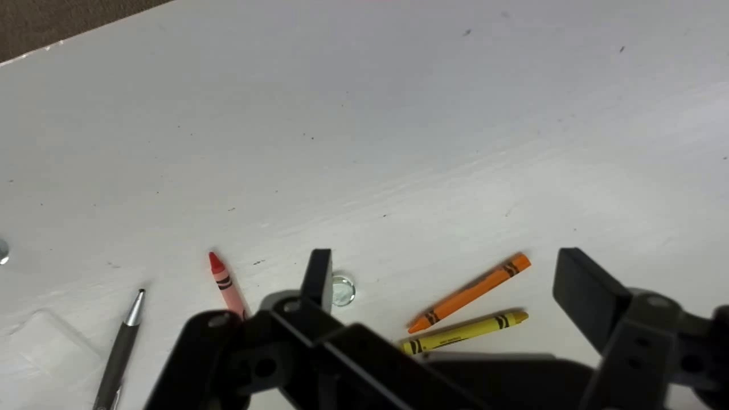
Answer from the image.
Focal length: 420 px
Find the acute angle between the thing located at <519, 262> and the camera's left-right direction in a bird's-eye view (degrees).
35°
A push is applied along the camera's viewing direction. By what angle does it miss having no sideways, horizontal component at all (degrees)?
17°
